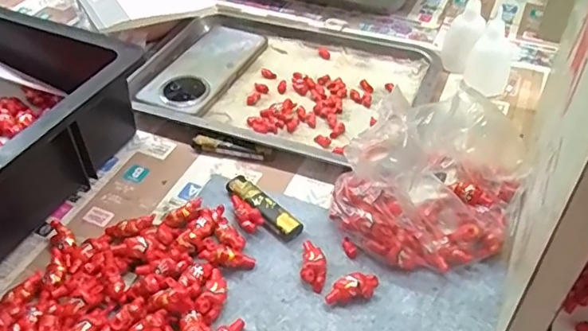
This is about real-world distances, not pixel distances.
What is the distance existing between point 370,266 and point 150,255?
0.169 m

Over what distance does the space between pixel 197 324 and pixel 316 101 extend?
270 millimetres

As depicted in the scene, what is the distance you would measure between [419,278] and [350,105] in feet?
0.693

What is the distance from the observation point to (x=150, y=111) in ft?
1.745

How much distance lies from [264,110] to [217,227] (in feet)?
0.532

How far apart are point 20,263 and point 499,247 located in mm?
374

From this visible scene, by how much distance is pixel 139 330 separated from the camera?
1.184 ft

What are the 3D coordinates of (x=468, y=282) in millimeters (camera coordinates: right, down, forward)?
(131, 87, 400)

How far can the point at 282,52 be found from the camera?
62.3 centimetres

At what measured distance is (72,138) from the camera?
0.427 metres

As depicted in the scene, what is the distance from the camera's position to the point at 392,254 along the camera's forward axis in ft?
1.322

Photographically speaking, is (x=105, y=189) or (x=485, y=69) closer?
(x=105, y=189)

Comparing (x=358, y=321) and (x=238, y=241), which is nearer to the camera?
(x=358, y=321)

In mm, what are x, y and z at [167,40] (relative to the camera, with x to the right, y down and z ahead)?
(-148, -146, 624)

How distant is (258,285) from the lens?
402mm

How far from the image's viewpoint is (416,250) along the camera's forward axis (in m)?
0.408

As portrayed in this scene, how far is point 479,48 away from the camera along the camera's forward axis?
21.05 inches

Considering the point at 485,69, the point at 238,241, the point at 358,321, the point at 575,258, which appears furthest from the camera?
the point at 485,69

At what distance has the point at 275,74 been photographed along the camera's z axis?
1.933ft

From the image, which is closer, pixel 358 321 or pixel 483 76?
pixel 358 321

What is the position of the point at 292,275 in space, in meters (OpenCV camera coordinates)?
(-0.002, 0.084, 0.407)

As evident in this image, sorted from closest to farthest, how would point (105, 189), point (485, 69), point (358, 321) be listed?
point (358, 321) < point (105, 189) < point (485, 69)

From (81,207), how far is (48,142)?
8.1 cm
